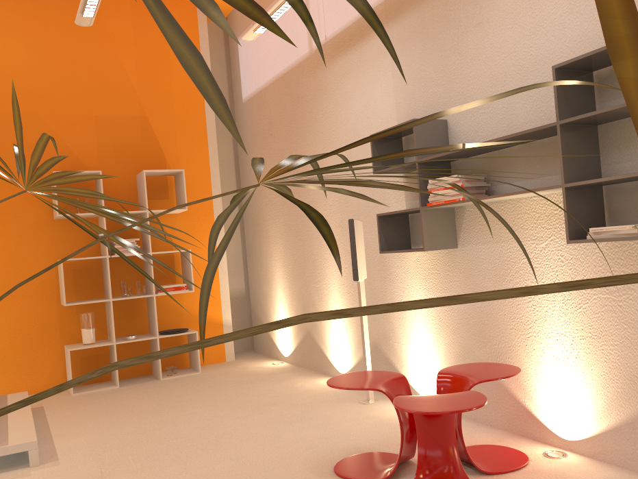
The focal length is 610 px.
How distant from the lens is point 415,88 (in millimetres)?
3976

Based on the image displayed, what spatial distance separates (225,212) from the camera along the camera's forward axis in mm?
1310

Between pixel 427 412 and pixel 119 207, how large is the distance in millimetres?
4475

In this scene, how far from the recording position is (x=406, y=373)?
4.28 m

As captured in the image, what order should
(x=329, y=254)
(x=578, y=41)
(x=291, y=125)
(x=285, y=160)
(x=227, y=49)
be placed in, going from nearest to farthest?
(x=285, y=160) → (x=578, y=41) → (x=329, y=254) → (x=291, y=125) → (x=227, y=49)

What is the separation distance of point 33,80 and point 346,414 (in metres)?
4.25

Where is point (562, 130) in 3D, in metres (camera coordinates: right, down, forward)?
(1.08, -0.48, 2.69)

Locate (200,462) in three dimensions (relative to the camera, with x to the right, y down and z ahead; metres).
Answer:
(-0.66, 1.23, 3.35)

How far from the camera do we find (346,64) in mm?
4727

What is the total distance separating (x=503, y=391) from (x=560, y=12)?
2024 millimetres

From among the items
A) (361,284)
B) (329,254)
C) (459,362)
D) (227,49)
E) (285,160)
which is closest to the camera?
(285,160)

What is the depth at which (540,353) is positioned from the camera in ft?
10.5

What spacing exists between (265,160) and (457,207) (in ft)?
9.83

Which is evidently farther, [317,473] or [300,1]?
[317,473]

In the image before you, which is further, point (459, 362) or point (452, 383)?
point (459, 362)

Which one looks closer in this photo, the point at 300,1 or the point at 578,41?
the point at 300,1

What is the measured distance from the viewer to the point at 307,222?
5497mm

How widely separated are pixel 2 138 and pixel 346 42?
130 inches

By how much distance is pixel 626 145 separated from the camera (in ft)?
8.79

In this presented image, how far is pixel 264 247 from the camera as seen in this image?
644 cm

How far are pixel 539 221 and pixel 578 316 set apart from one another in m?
0.52

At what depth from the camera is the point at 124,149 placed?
6075 mm

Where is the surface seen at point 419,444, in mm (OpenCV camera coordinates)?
(462, 938, 2772)
